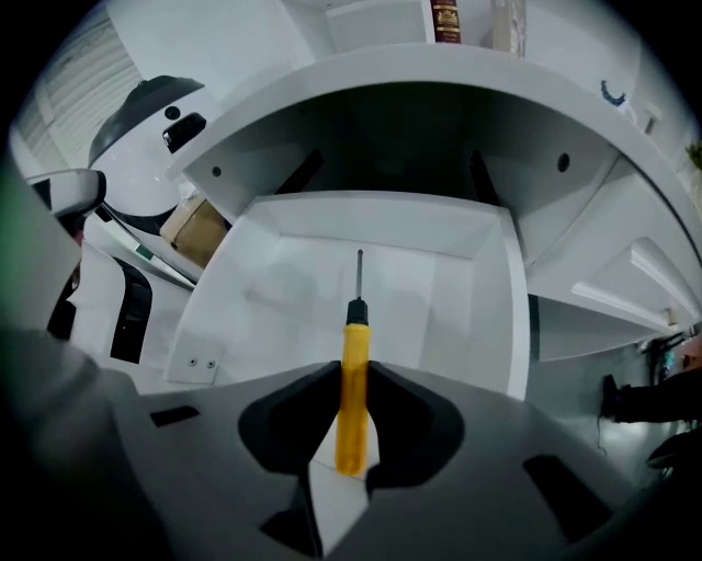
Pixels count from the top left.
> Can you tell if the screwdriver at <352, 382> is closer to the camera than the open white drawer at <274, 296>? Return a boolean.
True
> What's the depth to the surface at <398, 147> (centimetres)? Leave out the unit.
39.0
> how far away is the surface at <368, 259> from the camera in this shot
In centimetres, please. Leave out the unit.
22.7
